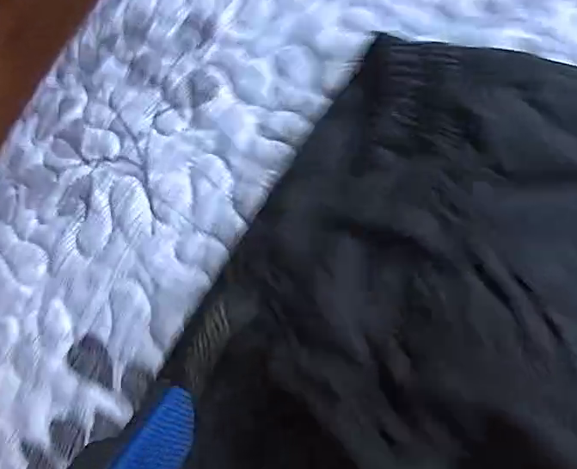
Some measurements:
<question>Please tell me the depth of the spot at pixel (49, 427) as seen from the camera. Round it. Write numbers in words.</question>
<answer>Twenty-three centimetres</answer>
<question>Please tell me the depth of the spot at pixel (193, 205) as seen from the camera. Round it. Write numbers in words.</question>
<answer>Twenty-four centimetres</answer>
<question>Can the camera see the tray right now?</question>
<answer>No</answer>
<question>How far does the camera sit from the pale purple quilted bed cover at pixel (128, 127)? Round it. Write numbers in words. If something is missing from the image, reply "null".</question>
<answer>Twenty-six centimetres</answer>
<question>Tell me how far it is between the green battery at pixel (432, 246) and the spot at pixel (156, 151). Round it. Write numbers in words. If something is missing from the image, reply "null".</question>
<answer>null</answer>
